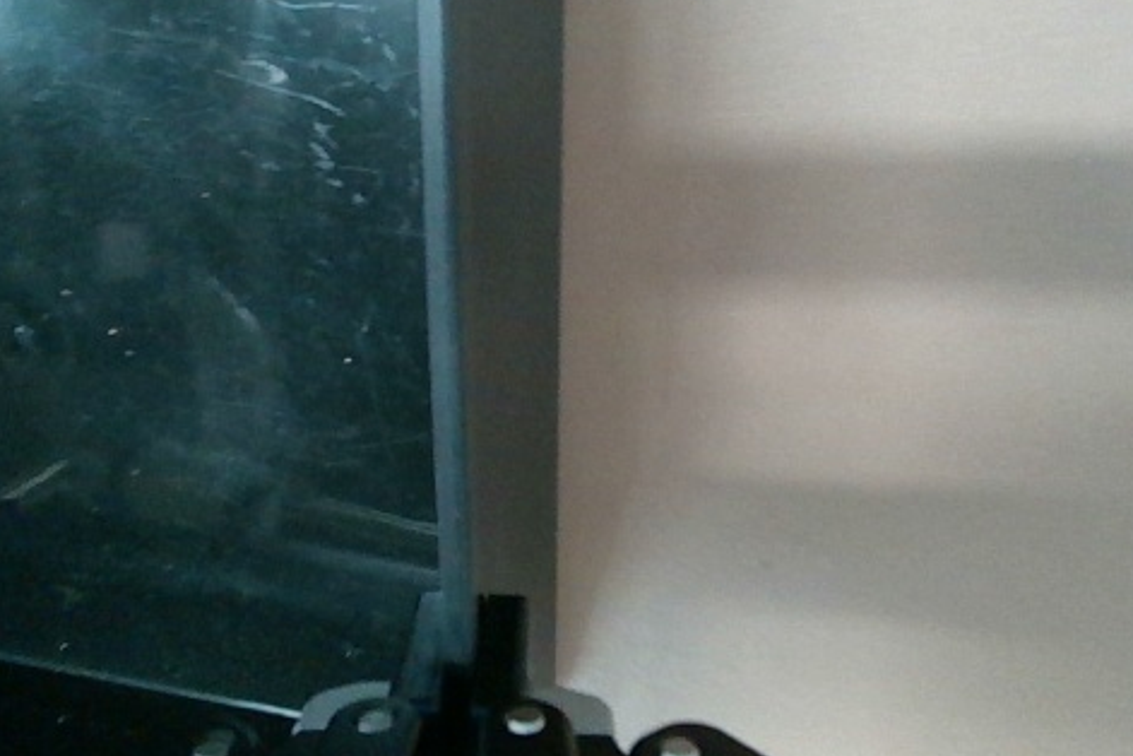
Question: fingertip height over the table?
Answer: 7.2 cm

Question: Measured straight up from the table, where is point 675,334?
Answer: 0.0 cm

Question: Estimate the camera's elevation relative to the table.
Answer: 20.3 cm

